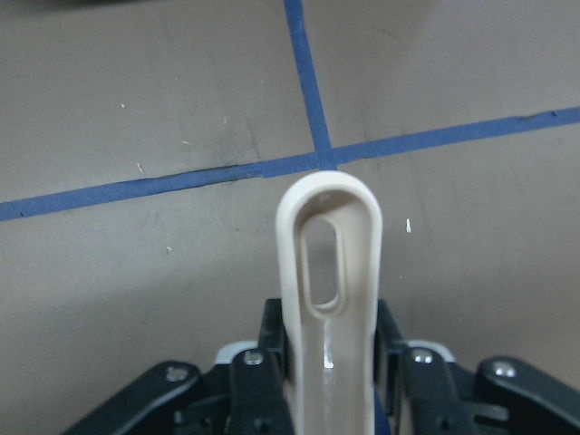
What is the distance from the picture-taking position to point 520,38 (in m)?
0.262

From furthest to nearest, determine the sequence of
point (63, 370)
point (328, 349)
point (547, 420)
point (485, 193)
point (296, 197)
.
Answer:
point (485, 193), point (63, 370), point (328, 349), point (296, 197), point (547, 420)

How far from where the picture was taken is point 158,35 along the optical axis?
0.244 meters

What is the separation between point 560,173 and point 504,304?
87 mm

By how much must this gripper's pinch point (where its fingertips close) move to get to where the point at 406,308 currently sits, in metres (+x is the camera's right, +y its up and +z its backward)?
(0.050, -0.014, -0.081)

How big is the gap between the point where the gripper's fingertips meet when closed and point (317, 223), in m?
0.088

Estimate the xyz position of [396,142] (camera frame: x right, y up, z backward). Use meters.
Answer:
(0.058, 0.043, -0.249)

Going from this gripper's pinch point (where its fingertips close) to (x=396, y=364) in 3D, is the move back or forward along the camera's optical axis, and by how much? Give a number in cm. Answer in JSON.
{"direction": "back", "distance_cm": 4.2}

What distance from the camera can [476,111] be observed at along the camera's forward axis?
0.836ft

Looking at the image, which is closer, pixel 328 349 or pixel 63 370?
pixel 328 349

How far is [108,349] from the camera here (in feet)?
0.740

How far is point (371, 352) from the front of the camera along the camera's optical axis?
144mm

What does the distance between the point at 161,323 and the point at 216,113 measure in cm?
12.1

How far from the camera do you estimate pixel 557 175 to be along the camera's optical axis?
0.255 meters

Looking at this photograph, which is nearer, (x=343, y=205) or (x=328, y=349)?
(x=343, y=205)

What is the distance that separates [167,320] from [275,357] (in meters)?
0.134

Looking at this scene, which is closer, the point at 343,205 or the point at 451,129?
the point at 343,205

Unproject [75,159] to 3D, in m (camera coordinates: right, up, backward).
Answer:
(-0.122, 0.031, -0.233)

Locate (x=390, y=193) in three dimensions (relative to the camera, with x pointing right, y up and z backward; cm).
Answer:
(5.4, 1.3, -24.6)

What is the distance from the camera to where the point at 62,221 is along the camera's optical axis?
0.230 m

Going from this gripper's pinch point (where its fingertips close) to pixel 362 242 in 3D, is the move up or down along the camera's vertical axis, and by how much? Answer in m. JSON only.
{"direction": "up", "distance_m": 0.030}

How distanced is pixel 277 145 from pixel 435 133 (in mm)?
94

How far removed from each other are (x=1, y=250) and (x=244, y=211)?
0.131 m

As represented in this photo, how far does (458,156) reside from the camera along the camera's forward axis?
25.1cm

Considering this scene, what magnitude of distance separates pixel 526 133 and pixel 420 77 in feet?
0.241

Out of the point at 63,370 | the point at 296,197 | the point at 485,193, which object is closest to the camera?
the point at 296,197

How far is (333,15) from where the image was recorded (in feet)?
0.832
